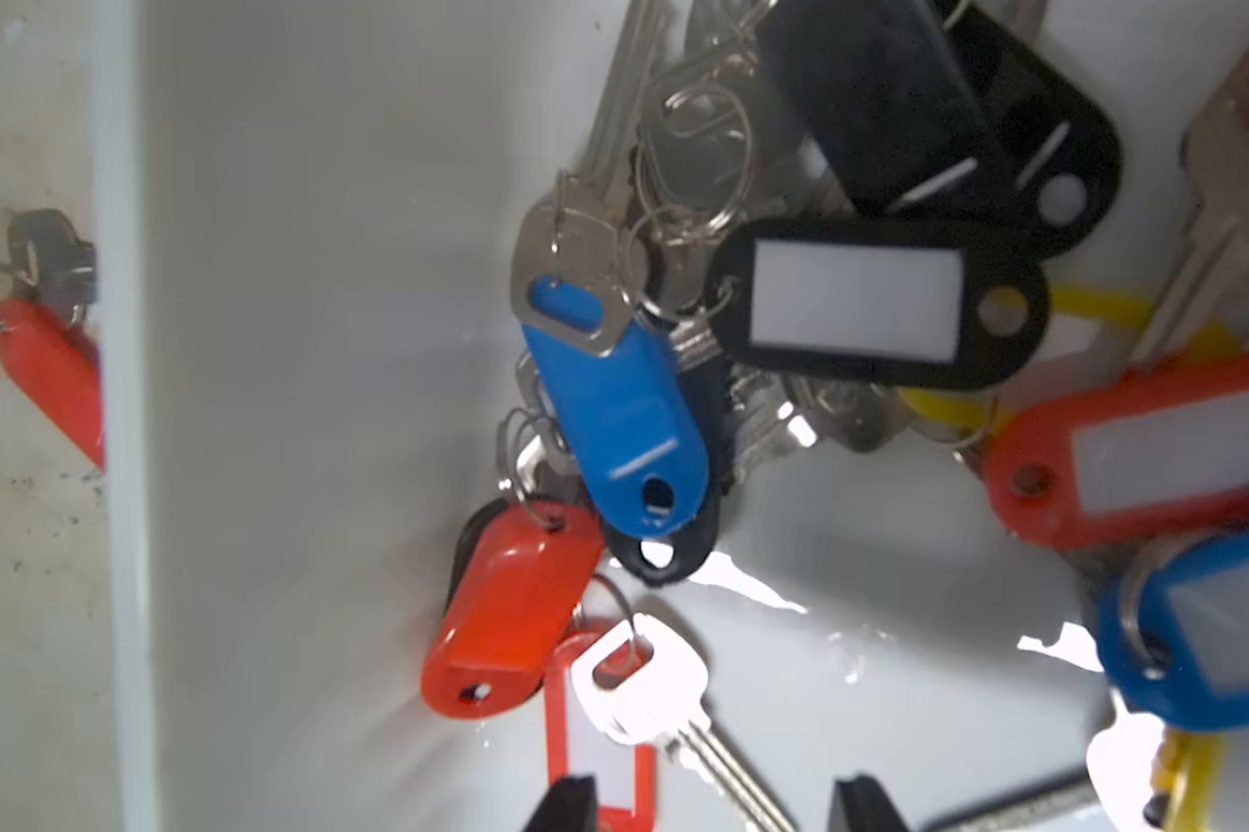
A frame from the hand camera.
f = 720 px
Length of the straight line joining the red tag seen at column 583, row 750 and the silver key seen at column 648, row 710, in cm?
About 1.8 centimetres.
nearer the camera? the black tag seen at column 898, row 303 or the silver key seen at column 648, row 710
The closer one is the black tag.
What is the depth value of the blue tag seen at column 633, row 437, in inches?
Maybe 4.7 inches.
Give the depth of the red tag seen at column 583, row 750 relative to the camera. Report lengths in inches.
Somewhere near 5.7 inches.
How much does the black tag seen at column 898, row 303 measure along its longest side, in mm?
It's about 47 millimetres long.
